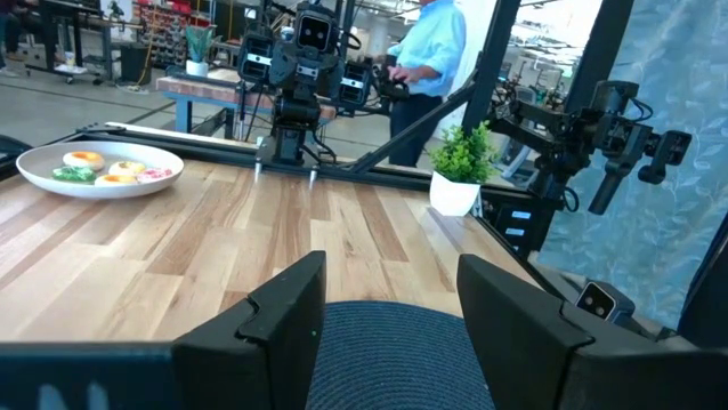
Operator: Tell me: the spot at (646, 255) or the spot at (61, 117), which is nearer the camera?
(1) the spot at (61, 117)
(2) the spot at (646, 255)
Robot: (2) the spot at (646, 255)
Operator: Give me the range from the camera to the spot at (366, 177).
(1) 2.3 m
(2) 1.3 m
(3) 0.8 m
(4) 3.9 m
Robot: (3) 0.8 m
Operator: I'd like the distance from the camera to the spot at (113, 72).
(1) 8.3 m
(2) 4.7 m
Robot: (2) 4.7 m
Operator: For this photo, is the spot at (539, 339) or the spot at (466, 276) closer to the camera?
(1) the spot at (539, 339)
(2) the spot at (466, 276)
Robot: (1) the spot at (539, 339)
Operator: What's the depth to the spot at (33, 82)?
(1) 4.5 m
(2) 8.9 m
Robot: (1) 4.5 m
